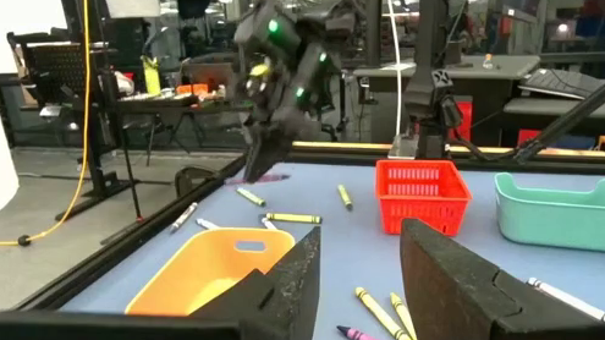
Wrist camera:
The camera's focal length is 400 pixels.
Q: Find the distance between pixel <212, 73> and pixel <18, 40>.
[a] 0.58 metres [b] 1.07 metres
A: b
Q: Distance from pixel <543, 42> to pixel <95, 193>?
[a] 3.82 metres [b] 2.45 metres
A: a
Q: Is it pixel <100, 71> or pixel <540, 154> that's closer to the camera?
[a] pixel <540, 154> [b] pixel <100, 71>
A: a
Q: How much greater is the camera distance to pixel <543, 42> than to pixel <18, 40>?
[a] 0.47 metres [b] 1.00 metres
A: b
Q: For this image, determine the depth of pixel <212, 73>.
[a] 4.50 metres [b] 2.48 metres [c] 1.36 metres [d] 0.75 metres
A: b
